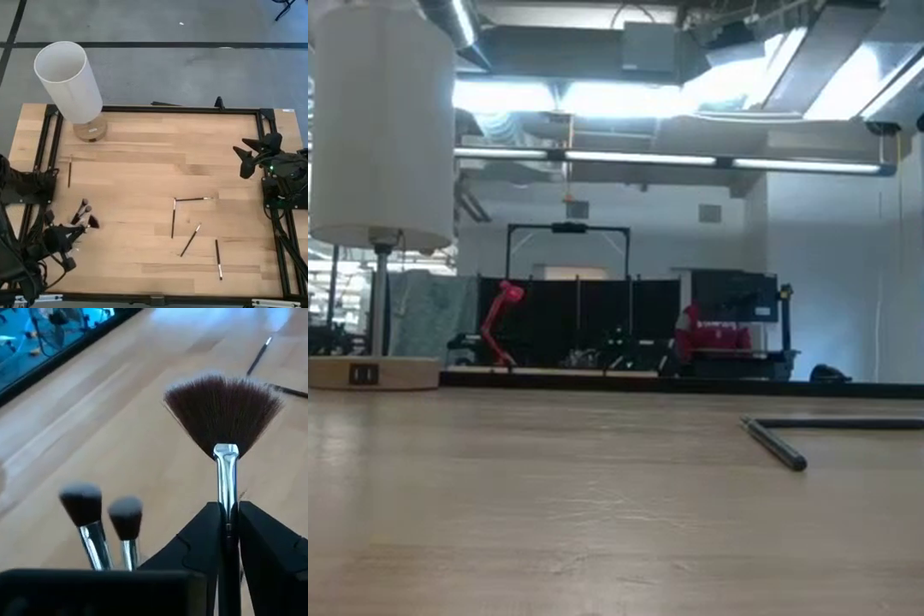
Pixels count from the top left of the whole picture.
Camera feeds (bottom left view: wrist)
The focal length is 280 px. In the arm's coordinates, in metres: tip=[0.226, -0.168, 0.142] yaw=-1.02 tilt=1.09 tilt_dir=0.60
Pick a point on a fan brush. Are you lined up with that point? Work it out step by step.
Fan brush: pixel (223, 405)
Spot straight below the gripper: (220, 513)
Offset right in the picture ≈ 0.005 m
Offset up in the picture ≈ 0.035 m
Picture right, in the arm's axes = (cos(yaw), sin(yaw)) = (cos(-1.02), sin(-1.02)) = (0.523, -0.852)
Picture up, in the arm's axes = (-sin(yaw), cos(yaw)) = (0.852, 0.523)
Move = offset right × picture right + offset up × picture up = 0.005 × (0.523, -0.852) + 0.035 × (0.852, 0.523) = (0.032, 0.014) m
New position = tip + move = (0.226, -0.168) + (0.032, 0.014) = (0.258, -0.154) m
Length of the move = √(0.032² + 0.014²) = 0.035 m
Lined up (within 0.02 m)? 0.035 ≥ 0.02, so no
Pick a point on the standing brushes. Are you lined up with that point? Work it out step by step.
Standing brushes: pixel (82, 508)
Spot straight below the gripper: (220, 513)
Offset right in the picture ≈ -0.080 m
Offset up in the picture ≈ 0.032 m
Picture right, in the arm's axes = (cos(yaw), sin(yaw)) = (cos(-1.02), sin(-1.02)) = (0.523, -0.852)
Picture up, in the arm's axes = (-sin(yaw), cos(yaw)) = (0.852, 0.523)
Move = offset right × picture right + offset up × picture up = -0.080 × (0.523, -0.852) + 0.032 × (0.852, 0.523) = (-0.015, 0.085) m
New position = tip + move = (0.226, -0.168) + (-0.015, 0.085) = (0.211, -0.083) m
Length of the move = √((-0.015)² + 0.085²) = 0.086 m
Lined up (within 0.02 m)? 0.086 ≥ 0.02, so no
